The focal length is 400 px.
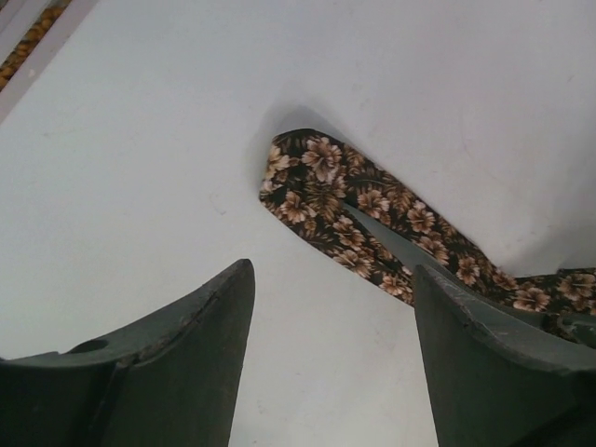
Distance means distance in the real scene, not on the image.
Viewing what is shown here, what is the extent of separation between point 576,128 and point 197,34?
316 millimetres

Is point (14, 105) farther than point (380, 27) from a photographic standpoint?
No

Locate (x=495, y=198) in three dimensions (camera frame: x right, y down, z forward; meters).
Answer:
(0.166, -0.021, 0.320)

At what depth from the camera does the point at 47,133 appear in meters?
0.256

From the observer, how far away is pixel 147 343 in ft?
0.257

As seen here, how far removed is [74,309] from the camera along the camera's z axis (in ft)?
0.893

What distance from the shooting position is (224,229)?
28.3cm

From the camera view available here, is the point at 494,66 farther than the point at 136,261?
Yes

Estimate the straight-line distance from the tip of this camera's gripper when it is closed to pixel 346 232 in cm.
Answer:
14.1

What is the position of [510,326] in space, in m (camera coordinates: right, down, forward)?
(0.046, 0.022, 0.083)

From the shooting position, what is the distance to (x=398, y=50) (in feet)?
0.947

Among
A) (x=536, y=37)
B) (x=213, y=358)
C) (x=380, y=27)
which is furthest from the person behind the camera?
(x=536, y=37)

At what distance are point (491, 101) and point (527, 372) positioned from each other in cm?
30.3

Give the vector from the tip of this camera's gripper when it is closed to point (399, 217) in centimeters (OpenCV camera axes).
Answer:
(6.5, -2.3, 14.9)

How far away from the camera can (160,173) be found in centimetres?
27.1

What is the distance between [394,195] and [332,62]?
0.105 meters

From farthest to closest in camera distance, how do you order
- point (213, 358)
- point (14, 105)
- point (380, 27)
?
point (380, 27)
point (14, 105)
point (213, 358)

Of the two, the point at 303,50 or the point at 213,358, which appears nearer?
the point at 213,358

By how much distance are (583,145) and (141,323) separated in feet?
1.259

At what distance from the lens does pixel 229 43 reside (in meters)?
0.268

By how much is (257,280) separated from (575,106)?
305 millimetres

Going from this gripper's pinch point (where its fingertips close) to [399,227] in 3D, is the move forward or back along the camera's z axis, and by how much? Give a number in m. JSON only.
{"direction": "forward", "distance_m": 0.148}

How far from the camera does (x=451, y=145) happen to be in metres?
0.306

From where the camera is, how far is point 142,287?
27.8cm

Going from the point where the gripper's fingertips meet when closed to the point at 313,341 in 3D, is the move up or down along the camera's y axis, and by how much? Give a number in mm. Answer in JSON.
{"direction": "down", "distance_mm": 72}

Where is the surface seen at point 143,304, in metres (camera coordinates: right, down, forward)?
(-0.103, 0.055, 0.280)

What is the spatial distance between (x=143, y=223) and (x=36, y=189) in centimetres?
6.3
